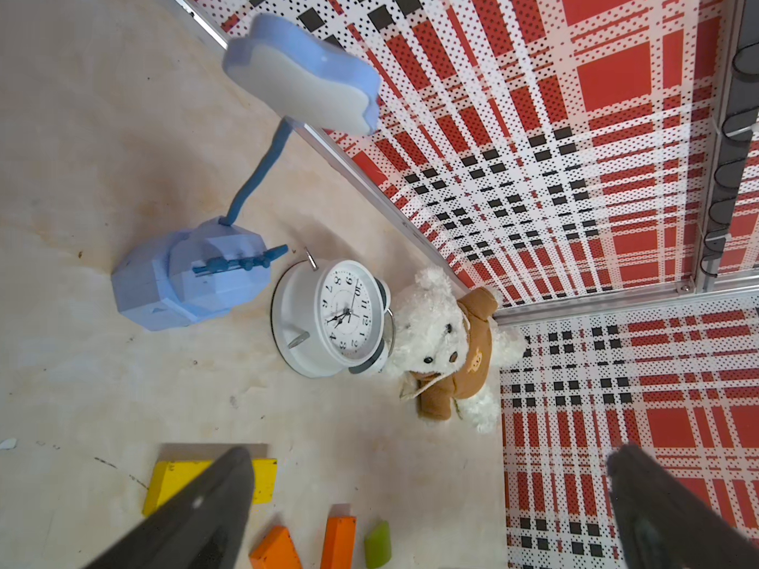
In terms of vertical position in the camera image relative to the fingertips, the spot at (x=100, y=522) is further down.
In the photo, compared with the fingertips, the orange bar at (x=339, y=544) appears lower.
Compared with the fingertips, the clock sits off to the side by 0.094 m left.
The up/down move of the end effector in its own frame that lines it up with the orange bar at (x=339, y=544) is 0.298 m down.
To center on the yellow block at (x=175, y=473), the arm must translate left.
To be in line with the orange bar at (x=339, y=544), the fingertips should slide 0.086 m left.
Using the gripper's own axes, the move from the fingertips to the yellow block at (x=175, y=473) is 0.167 m left, 0.140 m down and 0.094 m forward.
